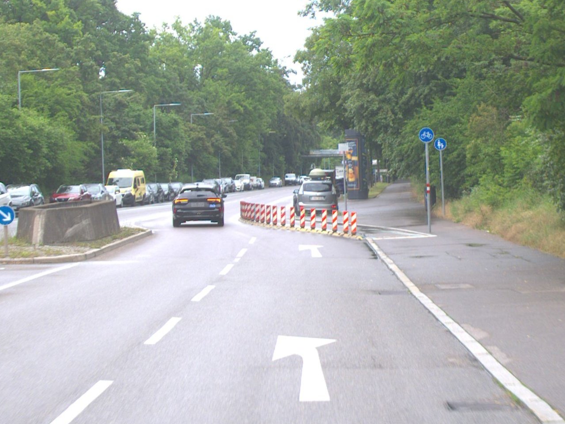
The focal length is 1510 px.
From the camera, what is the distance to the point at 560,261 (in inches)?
1124

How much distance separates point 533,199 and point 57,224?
42.9 feet

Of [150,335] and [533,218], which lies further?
[533,218]

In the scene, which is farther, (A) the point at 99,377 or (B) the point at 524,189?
(B) the point at 524,189

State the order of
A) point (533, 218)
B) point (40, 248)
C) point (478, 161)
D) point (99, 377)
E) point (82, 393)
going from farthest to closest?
point (478, 161) → point (533, 218) → point (40, 248) → point (99, 377) → point (82, 393)

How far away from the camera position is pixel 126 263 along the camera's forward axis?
30.9 m

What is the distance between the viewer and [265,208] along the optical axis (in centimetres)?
5409

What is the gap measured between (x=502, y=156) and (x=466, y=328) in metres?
29.0

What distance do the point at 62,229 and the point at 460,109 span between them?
73.7 ft

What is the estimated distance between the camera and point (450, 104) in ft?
177

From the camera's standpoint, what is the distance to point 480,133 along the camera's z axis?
1939 inches

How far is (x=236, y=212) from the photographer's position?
2013 inches

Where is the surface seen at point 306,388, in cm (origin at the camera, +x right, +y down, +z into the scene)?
(19, 141, 1211)

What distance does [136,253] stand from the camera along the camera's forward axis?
3442 centimetres

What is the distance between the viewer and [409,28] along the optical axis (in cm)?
2784

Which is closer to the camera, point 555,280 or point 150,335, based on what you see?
point 150,335

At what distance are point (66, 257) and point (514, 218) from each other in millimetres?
13344

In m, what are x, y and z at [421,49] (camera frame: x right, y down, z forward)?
(2.59, -2.99, 28.03)

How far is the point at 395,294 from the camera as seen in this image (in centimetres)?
2344

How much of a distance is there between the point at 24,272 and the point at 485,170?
2159cm

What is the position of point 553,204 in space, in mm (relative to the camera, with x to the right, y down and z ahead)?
(6961, -196, 38833)

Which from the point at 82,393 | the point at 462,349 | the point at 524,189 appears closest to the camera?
the point at 82,393

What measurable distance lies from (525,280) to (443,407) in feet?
45.0
